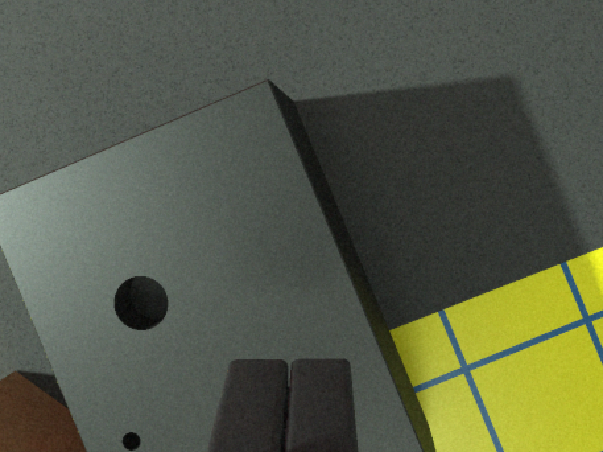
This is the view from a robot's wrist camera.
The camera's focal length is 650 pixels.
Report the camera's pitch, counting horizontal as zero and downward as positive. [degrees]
82
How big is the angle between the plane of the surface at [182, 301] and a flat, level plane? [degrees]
0
